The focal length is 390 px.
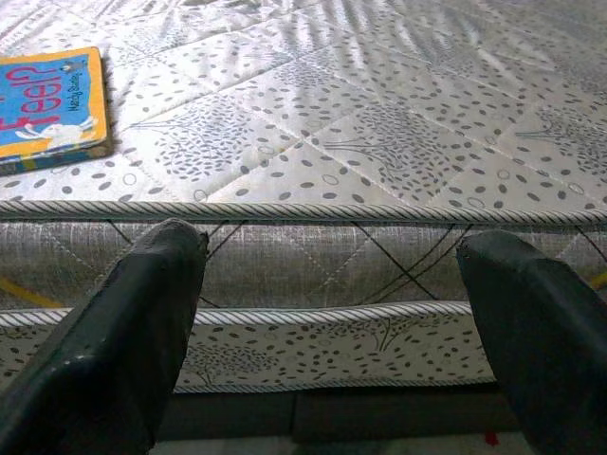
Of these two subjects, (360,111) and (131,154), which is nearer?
(131,154)

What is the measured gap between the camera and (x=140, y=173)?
0.251m

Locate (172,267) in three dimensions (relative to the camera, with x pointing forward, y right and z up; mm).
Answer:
(76, -26, -9)

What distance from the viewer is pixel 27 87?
31.1 centimetres

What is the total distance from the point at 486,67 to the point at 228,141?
0.947 ft

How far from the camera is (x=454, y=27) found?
18.59 inches

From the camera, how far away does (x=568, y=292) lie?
65 mm

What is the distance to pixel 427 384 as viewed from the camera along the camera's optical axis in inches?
14.27

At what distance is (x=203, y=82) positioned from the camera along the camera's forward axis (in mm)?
336

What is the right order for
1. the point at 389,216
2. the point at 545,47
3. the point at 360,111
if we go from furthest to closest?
the point at 545,47 > the point at 360,111 > the point at 389,216

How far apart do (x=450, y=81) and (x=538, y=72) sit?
11.0 cm

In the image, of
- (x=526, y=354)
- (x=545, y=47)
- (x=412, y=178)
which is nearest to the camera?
(x=526, y=354)

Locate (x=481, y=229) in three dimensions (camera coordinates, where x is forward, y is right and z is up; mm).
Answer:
(245, 112, -4)

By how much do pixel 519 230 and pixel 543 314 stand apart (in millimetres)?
204

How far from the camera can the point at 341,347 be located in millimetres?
295

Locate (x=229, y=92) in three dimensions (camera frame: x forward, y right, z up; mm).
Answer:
(327, -62, 111)

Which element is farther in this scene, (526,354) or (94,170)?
(94,170)

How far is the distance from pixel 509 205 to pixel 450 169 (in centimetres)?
4.5

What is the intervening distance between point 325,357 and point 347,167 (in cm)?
15.0

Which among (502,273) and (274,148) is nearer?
(502,273)

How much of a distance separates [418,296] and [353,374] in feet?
0.390

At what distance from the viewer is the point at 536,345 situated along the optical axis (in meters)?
0.069

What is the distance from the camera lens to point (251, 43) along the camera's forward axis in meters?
0.400
